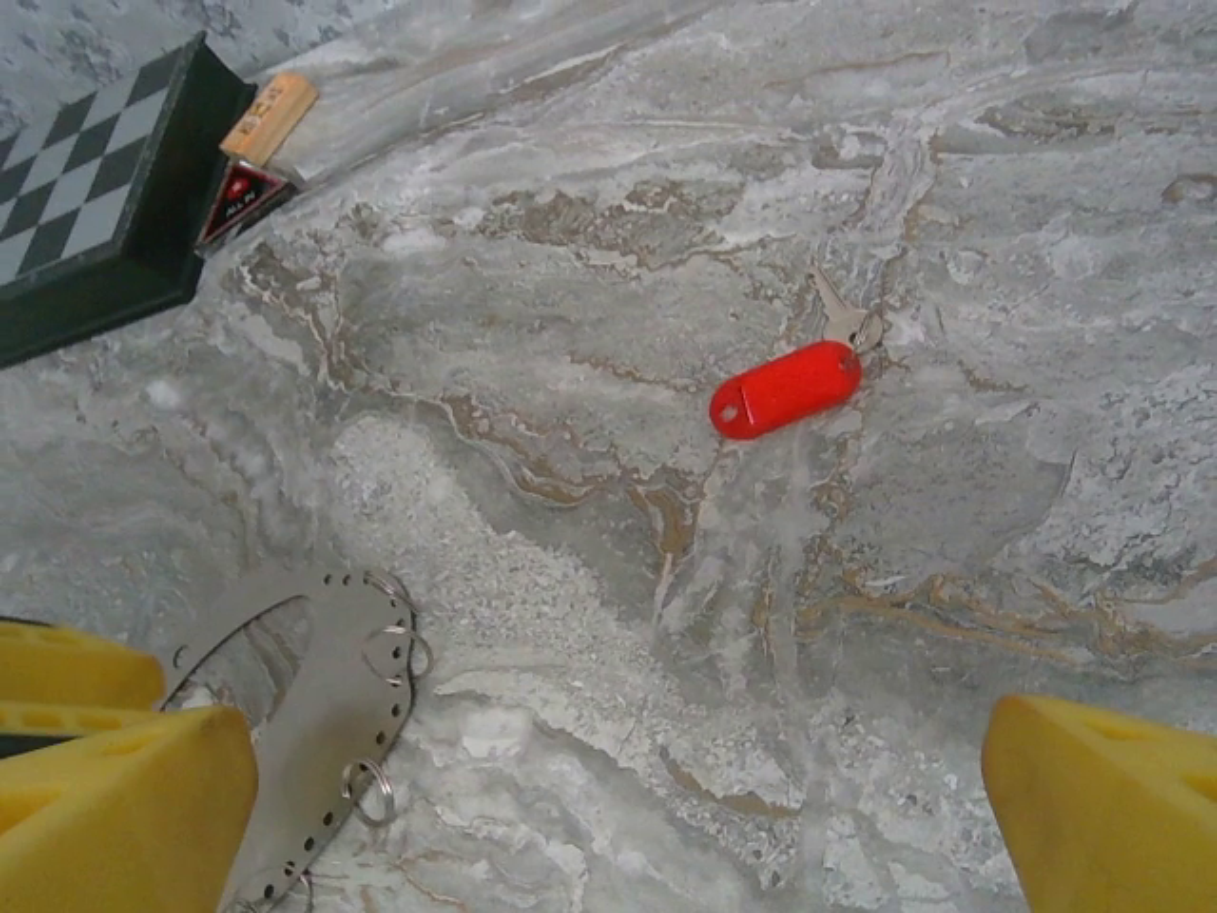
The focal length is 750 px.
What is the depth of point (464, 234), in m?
0.336
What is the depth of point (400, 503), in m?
0.284
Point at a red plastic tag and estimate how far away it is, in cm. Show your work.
Pixel: (812, 379)
Edges: (711, 420), (858, 361)
Apparent size = √((858 - 711)² + (420 - 361)²) = 158 px
Actual size ≈ 4.9 cm
Depth = focal length · actual size / apparent size = 750 · 4.9 / 158 = 23.3 cm
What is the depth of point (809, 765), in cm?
19.0
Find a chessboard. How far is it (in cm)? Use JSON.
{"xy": [107, 181], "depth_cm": 42.1}
